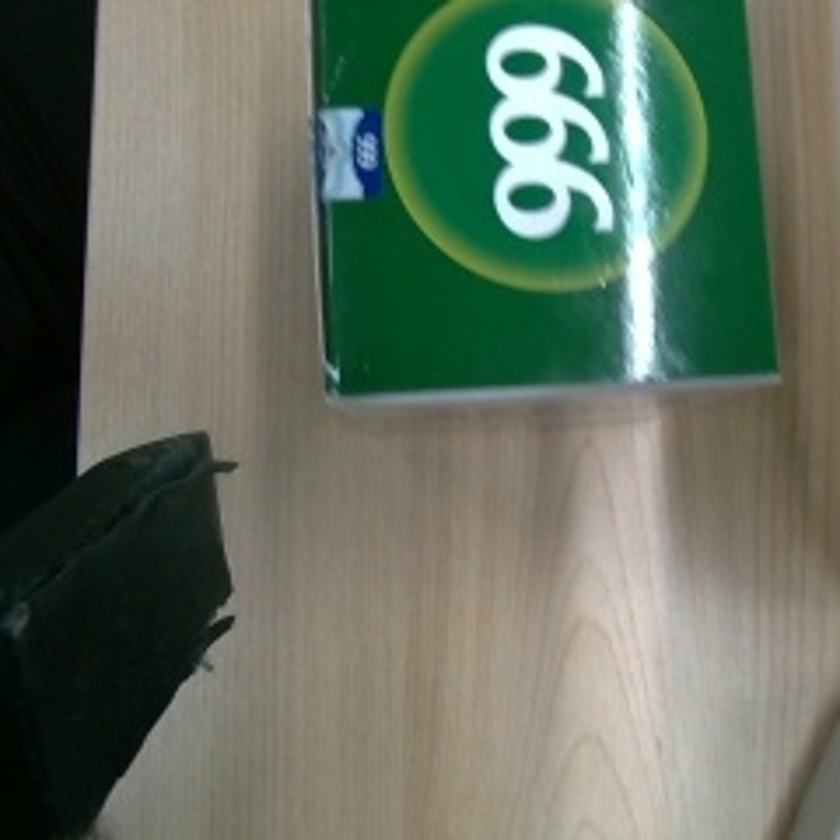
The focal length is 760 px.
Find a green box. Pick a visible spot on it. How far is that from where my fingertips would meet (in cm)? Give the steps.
Where the fingertips would meet: at (573, 463), depth ≈ 11.2 cm
Green box: at (544, 239), depth ≈ 12.3 cm
Ahead = object depth - fingertip depth = 12.3 - 11.2 = 1.1 cm
Right of the fingertips ≈ -0.4 cm
Down from the fingertips ≈ -3.6 cm
Distance = √(ahead² + right² + down²) = √(1.1² + (-0.4)² + (-3.6)²) = 3.8 cm
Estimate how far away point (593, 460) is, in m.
0.198
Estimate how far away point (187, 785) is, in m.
0.183
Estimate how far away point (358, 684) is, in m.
0.188
